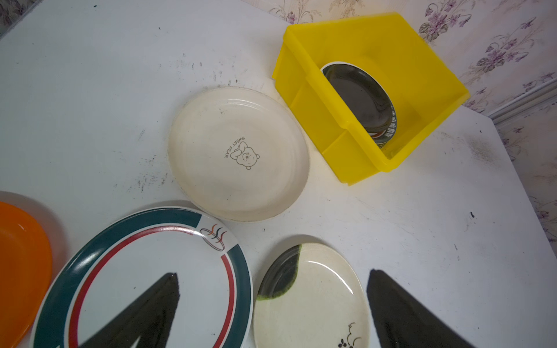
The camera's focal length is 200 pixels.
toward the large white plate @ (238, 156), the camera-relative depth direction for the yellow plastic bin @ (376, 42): closer
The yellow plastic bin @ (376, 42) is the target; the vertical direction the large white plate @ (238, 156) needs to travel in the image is up.
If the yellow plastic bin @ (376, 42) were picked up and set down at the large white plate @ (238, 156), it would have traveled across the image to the left.
